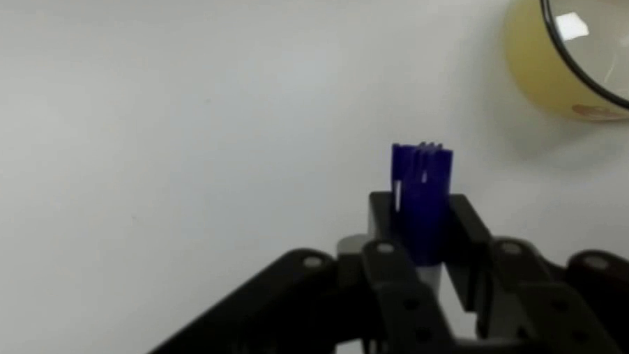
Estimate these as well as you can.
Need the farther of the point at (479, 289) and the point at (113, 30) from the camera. The point at (113, 30)
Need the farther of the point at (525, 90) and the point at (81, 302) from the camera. The point at (81, 302)
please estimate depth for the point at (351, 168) About 0.282 m
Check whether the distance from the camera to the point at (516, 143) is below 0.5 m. Yes
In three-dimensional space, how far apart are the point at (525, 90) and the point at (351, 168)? About 0.098 m
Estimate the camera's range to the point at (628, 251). About 0.265 m
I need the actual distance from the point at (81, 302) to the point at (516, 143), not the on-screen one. About 0.265 m
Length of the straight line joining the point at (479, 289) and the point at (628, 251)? About 0.178 m
